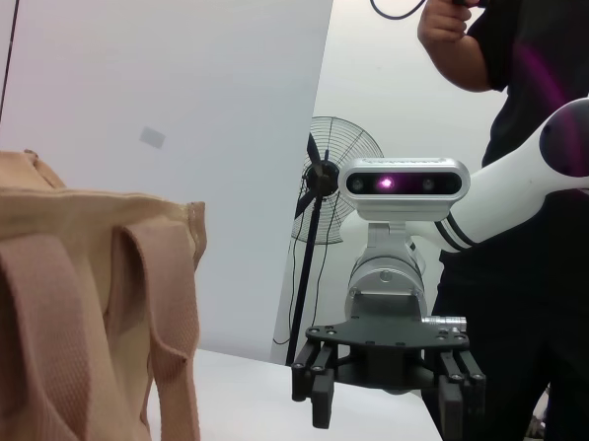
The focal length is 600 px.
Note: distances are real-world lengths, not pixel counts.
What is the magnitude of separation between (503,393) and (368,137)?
1.893 m

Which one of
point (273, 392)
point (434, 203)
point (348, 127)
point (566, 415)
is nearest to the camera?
point (434, 203)

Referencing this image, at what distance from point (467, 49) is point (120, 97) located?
0.515 m

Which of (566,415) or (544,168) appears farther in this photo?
(566,415)

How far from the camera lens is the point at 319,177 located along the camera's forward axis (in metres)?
2.681

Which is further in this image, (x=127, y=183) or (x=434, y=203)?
(x=127, y=183)

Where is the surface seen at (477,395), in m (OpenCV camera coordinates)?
(0.099, 0.095, 0.330)

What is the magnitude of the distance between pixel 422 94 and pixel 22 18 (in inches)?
80.67

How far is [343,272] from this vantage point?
275.2 cm

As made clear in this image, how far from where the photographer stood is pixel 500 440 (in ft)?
2.904

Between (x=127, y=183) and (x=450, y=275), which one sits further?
(x=450, y=275)

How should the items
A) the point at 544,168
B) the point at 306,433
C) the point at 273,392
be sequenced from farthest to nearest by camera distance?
1. the point at 273,392
2. the point at 306,433
3. the point at 544,168

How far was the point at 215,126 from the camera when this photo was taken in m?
0.789

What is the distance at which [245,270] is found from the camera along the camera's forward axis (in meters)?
0.809

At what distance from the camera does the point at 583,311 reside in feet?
2.591

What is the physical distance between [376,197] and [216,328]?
1.504ft

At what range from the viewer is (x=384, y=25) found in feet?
8.469

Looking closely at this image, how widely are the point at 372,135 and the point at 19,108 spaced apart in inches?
78.14

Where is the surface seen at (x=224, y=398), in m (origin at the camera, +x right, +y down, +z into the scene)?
(-0.077, 0.195, 0.660)

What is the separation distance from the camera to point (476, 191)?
559 mm

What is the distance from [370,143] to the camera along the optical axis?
2661 millimetres

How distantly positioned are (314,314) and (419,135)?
93.8 cm

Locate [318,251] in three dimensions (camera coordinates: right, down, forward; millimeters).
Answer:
(109, 141, 2766)
